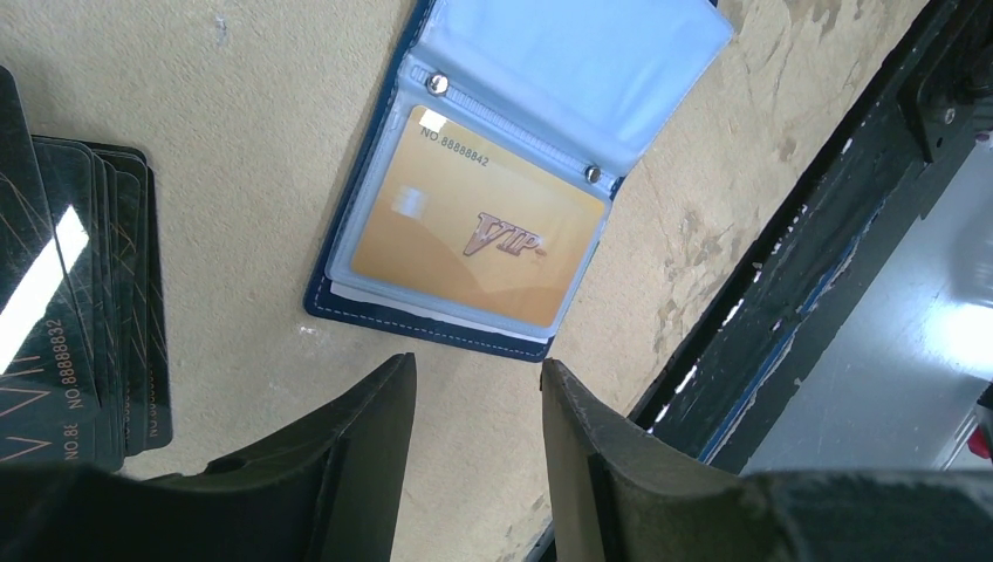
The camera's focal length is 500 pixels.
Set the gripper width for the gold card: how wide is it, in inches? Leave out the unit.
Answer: 2.1
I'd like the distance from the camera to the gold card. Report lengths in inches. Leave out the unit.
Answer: 6.7
